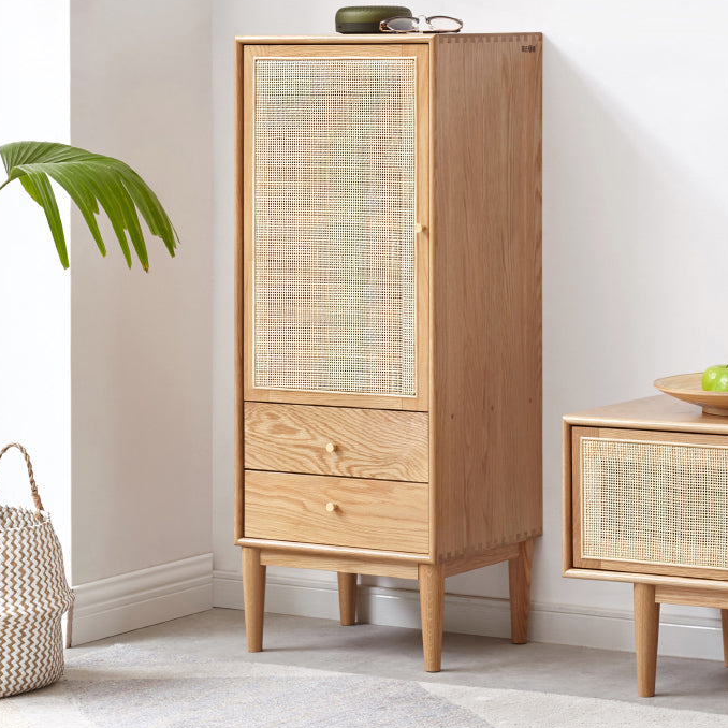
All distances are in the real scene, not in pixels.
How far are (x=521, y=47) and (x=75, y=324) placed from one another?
3.96ft

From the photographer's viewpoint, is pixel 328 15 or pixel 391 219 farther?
pixel 328 15

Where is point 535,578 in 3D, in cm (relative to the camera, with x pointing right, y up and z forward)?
(41, -51, 602)

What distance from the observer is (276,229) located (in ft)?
18.3

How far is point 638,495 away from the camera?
4959mm

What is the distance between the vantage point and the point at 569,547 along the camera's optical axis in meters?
5.10

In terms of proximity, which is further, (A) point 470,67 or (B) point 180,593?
(B) point 180,593

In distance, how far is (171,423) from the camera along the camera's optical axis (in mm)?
6463

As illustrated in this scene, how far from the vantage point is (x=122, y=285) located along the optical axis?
6.14m

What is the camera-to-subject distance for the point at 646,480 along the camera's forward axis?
4.93 meters

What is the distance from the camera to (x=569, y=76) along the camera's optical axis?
230 inches

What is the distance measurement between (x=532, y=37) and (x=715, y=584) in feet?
5.10

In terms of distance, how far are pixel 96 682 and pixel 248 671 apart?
351mm

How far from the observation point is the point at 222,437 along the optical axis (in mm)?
6708

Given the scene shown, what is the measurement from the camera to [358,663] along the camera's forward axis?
5661 millimetres

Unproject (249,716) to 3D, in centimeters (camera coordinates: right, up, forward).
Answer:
(-22, -68, 491)

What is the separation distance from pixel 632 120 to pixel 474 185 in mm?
446

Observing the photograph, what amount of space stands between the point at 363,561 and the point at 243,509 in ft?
1.09

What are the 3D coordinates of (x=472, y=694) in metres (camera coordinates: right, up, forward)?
(0.22, -0.67, 5.17)

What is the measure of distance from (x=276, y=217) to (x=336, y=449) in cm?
52
